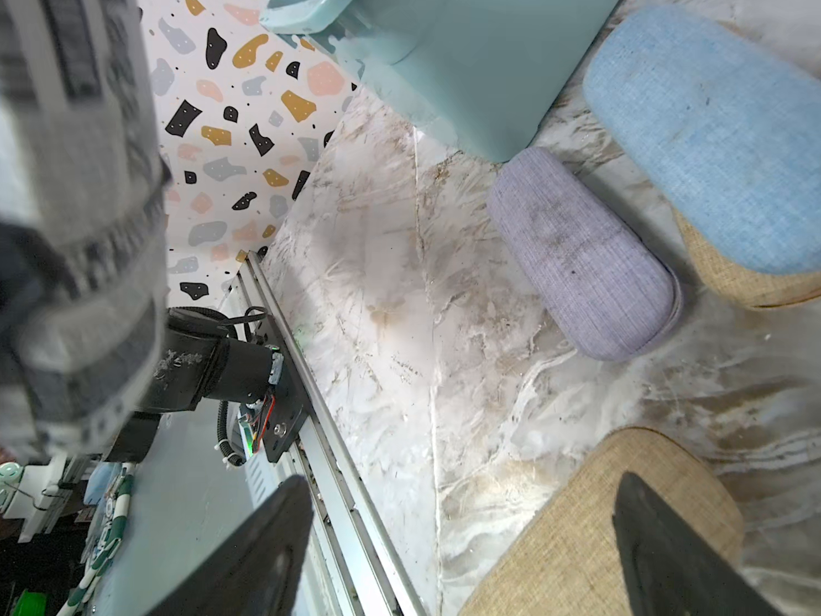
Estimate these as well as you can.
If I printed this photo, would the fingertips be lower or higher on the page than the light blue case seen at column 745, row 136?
lower
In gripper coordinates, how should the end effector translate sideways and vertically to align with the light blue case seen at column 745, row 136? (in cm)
right: 10.7, up: 7.1
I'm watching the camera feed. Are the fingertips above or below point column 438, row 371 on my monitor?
below
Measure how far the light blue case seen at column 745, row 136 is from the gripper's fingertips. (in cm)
15.6
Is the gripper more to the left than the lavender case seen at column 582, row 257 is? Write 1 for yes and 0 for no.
1
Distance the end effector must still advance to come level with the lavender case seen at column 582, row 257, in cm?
12.5
